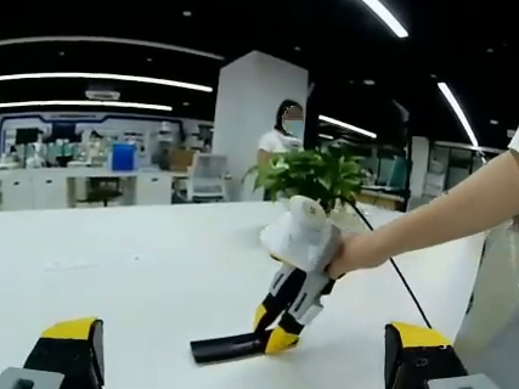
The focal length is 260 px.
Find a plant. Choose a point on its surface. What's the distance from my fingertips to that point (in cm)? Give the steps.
Where the fingertips would meet: at (242, 295), depth ~ 12.4 cm
Plant: at (327, 175), depth ~ 69.6 cm
Ahead = object depth - fingertip depth = 69.6 - 12.4 = 57.2 cm
Right of the fingertips ~ 22.7 cm
Down from the fingertips ~ -10.9 cm
Straight-line distance = sqrt(ahead**2 + right**2 + down**2) = sqrt(57.2**2 + 22.7**2 + (-10.9)**2) = 62.5 cm
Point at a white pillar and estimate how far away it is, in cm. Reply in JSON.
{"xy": [257, 80], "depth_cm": 305.3}
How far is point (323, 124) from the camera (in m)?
4.263
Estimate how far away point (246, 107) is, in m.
3.178
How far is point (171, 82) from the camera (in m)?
4.278
